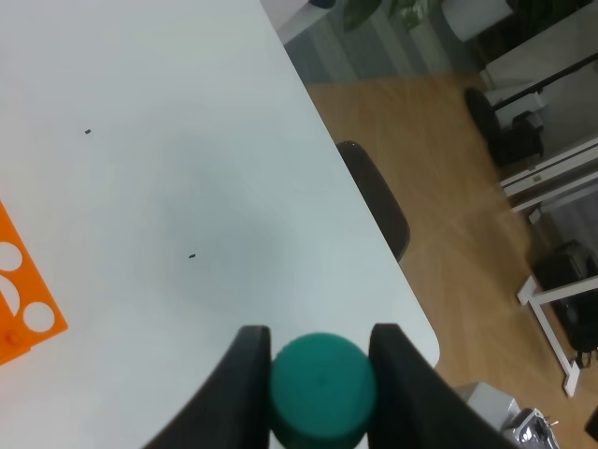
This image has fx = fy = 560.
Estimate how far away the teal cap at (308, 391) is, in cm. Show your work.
True size: about 1.9 cm
Edge pixels: (270, 391), (376, 391)
Apparent size = 376 - 270 = 106 px
Distance from the camera = focal length * true size / apparent size = 560 * 1.9 / 106 = 10.0 cm
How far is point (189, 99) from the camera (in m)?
0.51
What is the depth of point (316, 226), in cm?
56.7
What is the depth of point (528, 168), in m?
3.83
